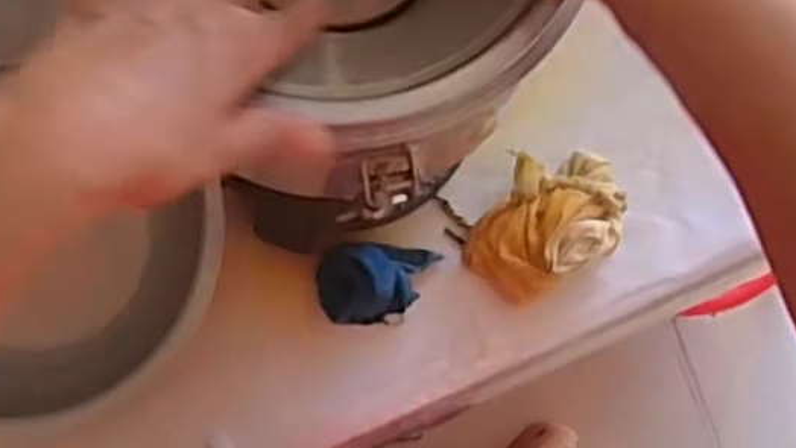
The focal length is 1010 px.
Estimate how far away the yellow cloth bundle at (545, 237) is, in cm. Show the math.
Opposite edges: (469, 228), (623, 228)
Physical size ≈ 12.4 cm
Size in pixels = 623 - 469 = 154 px
Depth = focal length · physical size / size in pixels = 1010 · 12.4 / 154 = 81.3 cm
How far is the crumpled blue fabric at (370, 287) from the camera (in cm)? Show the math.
Opposite edges: (318, 260), (439, 260)
Physical size ≈ 9.9 cm
Size in pixels = 439 - 318 = 121 px
Depth = focal length · physical size / size in pixels = 1010 · 9.9 / 121 = 82.6 cm
